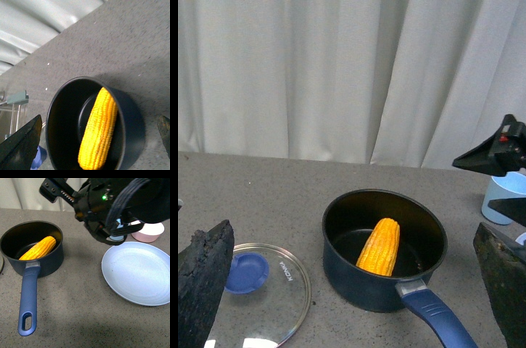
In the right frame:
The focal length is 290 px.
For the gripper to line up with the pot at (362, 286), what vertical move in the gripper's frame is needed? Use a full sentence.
Looking through the wrist camera, the vertical separation between the gripper's forward line and the pot at (362, 286) is 22.3 cm down.

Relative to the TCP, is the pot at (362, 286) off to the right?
Yes

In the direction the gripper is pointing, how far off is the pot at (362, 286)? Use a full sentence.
Ignoring sideways offset, the pot at (362, 286) is ahead of the fingertips along the approach axis by 16.1 cm.

